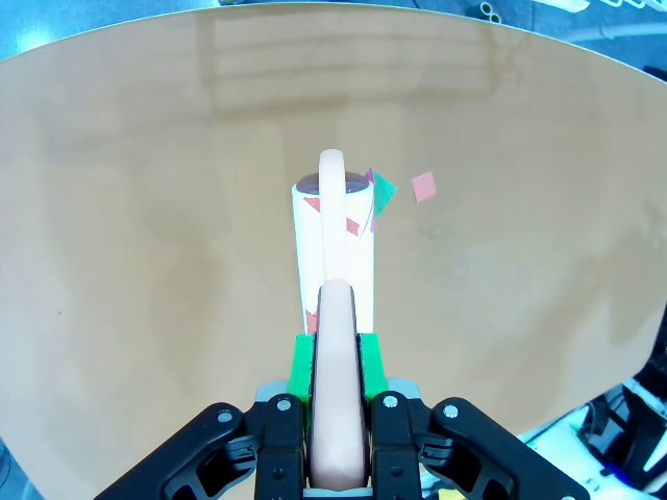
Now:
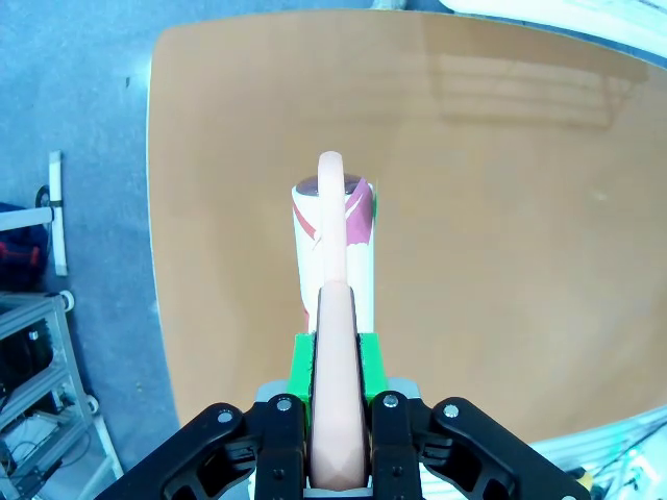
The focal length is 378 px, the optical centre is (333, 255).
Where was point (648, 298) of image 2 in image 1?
[517, 333]
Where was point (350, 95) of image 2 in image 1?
[74, 158]
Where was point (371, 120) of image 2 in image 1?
[101, 187]
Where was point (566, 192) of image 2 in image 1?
[385, 235]
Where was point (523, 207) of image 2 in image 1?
hidden
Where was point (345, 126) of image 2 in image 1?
[73, 200]
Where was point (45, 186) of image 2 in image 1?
out of view
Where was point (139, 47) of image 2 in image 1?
out of view
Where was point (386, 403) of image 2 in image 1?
on the gripper
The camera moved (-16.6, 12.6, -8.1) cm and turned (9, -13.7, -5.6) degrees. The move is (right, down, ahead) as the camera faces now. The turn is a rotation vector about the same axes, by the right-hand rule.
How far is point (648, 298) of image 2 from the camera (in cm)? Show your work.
Match in image 1: (517, 333)
Lens distortion: too large to triangulate
Estimated depth ≈ 43.6 cm
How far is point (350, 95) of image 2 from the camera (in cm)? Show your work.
Match in image 1: (74, 158)
Lens distortion: too large to triangulate
Estimated depth ≈ 40.2 cm
